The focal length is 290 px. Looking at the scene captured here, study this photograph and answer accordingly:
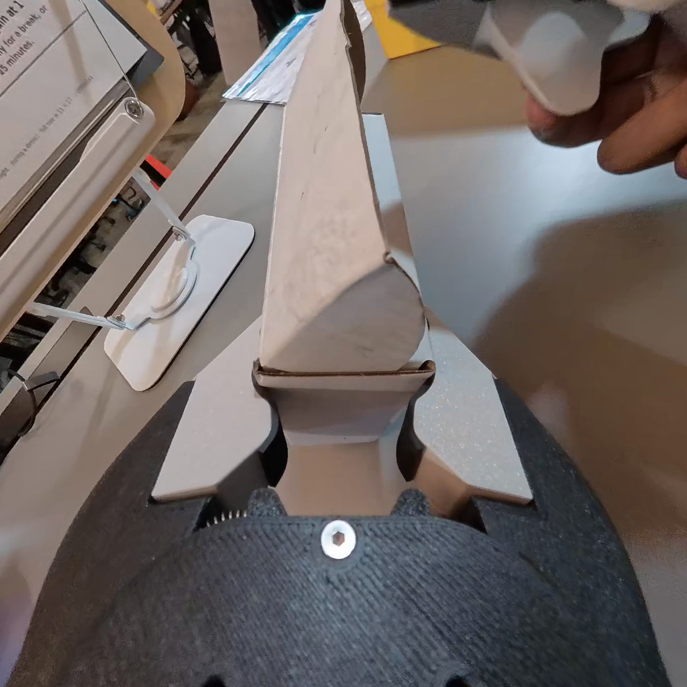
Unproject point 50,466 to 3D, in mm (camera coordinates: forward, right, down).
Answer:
(331, -336, 141)

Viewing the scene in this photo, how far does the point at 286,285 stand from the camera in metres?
0.085

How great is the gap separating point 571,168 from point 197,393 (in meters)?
0.259

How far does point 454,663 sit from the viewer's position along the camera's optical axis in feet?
0.125

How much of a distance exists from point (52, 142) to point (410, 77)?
1.118 ft

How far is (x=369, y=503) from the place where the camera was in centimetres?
16.6

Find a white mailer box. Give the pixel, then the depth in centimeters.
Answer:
(327, 208), 8.0 centimeters

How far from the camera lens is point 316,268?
76 millimetres

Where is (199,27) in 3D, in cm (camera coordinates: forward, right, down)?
(328.5, -164.5, -359.9)

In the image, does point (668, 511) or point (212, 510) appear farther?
point (668, 511)

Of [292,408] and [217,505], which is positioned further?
[292,408]

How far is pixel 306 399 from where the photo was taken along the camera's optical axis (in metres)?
0.101

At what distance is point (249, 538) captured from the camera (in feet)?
0.165

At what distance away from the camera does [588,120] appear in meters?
0.123

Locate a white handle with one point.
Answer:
(550, 52)

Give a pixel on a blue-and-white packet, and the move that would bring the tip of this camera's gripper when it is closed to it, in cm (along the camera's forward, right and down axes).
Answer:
(275,70), offset (36.6, -12.3, -47.7)

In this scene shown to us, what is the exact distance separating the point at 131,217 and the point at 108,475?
3.615 m

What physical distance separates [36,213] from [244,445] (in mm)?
251

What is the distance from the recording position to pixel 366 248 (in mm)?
64

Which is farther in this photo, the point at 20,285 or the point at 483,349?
the point at 20,285
